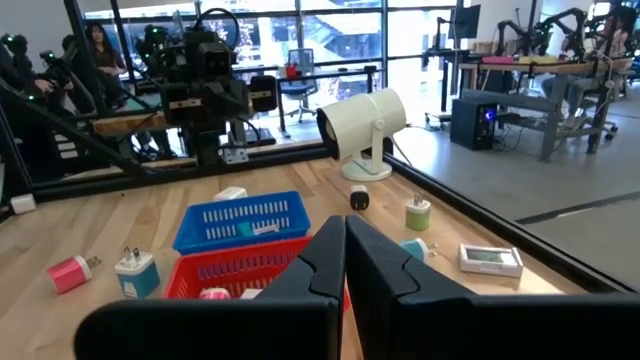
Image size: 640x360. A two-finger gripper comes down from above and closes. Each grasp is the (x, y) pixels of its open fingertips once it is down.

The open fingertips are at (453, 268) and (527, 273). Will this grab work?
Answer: Yes

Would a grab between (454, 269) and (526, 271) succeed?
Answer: Yes

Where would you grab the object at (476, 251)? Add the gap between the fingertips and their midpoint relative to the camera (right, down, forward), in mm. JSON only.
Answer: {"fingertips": [[451, 261], [526, 270]], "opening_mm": 78, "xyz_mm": [193, 101, 370]}

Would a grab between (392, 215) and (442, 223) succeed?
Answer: Yes

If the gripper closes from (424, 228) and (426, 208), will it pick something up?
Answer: Yes

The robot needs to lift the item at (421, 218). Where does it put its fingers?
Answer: [[392, 213], [444, 219]]

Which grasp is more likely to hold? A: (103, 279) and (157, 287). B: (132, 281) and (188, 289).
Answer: A

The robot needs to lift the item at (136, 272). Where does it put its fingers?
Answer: [[110, 294], [157, 257]]

